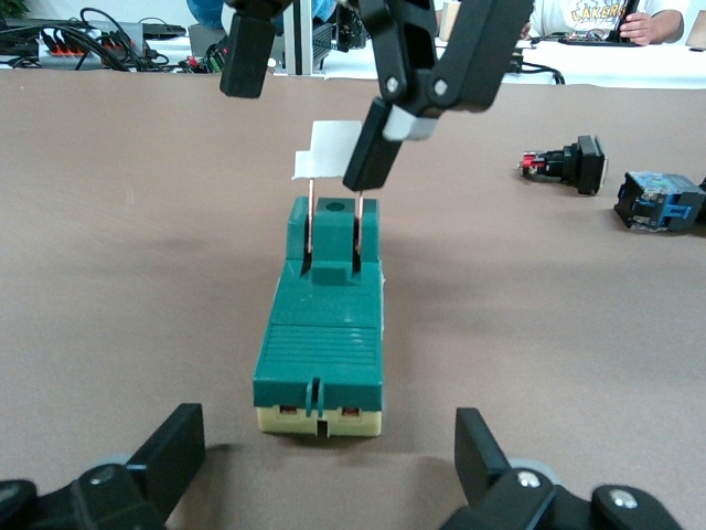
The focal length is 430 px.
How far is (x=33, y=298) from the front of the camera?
212 millimetres

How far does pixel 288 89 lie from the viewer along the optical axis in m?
0.596

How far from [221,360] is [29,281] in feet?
0.414

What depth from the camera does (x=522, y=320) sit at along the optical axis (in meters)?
0.211

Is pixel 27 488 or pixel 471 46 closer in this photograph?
pixel 27 488

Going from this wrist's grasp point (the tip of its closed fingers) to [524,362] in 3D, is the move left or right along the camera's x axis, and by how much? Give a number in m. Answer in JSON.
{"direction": "right", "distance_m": 0.084}

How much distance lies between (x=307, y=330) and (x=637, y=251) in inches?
9.04

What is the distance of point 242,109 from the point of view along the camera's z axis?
1.666 ft

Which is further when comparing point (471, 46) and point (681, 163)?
point (681, 163)

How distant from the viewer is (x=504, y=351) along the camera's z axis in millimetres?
193

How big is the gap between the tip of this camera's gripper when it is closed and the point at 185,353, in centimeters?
7.2

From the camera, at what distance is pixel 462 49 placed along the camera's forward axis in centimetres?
15.3

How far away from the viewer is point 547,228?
0.955 ft

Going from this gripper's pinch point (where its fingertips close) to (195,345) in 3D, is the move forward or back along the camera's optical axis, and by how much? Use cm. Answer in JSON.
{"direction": "forward", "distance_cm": 2.6}

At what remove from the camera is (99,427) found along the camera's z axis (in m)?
0.154

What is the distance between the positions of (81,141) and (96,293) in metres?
0.258

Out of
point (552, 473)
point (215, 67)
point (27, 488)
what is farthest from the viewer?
point (215, 67)

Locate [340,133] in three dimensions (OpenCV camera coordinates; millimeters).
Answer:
(-8, -64, 199)

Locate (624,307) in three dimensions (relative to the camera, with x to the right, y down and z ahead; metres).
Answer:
(0.141, 0.020, 0.222)

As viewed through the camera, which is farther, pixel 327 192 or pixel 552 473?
pixel 327 192

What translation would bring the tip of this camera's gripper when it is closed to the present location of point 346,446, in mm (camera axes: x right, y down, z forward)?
(7, 0, -13)

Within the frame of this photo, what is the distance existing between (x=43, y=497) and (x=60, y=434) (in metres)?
0.055

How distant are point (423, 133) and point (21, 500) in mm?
175

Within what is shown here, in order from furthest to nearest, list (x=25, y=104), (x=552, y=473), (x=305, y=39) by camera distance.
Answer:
(x=305, y=39) → (x=25, y=104) → (x=552, y=473)

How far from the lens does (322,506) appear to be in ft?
0.440

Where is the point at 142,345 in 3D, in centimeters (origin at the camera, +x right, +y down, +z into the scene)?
(-9.5, 3.3, 18.8)

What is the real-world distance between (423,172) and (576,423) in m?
0.248
